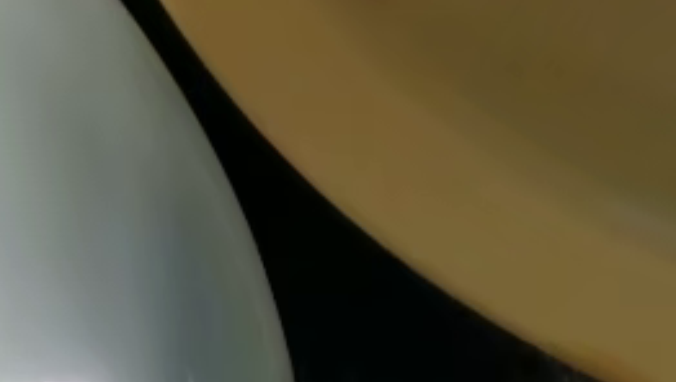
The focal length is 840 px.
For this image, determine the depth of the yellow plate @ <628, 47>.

3.7 in

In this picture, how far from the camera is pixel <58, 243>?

3.9 in

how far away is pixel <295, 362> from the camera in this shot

4.3 in

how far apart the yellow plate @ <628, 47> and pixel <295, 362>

2.2 in

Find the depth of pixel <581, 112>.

3.6 in

